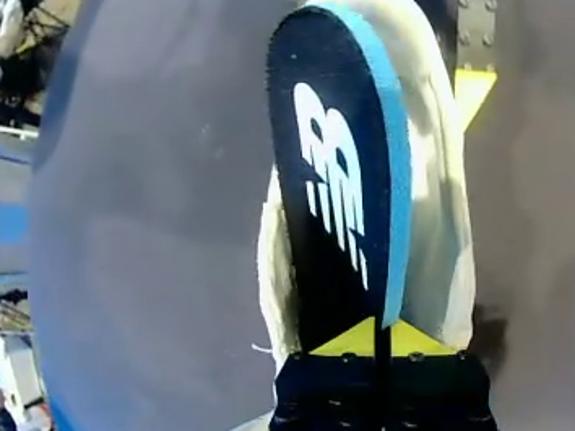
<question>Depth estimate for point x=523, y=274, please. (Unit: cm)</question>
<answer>17.0cm.</answer>
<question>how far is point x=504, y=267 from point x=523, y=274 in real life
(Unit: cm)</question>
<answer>1.4cm.</answer>
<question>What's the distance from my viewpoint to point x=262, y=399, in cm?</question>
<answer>22.5cm.</answer>
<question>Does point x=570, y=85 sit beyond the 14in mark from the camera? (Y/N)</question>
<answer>N.</answer>
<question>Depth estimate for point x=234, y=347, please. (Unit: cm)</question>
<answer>23.2cm.</answer>
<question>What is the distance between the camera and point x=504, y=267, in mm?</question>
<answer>175mm.</answer>
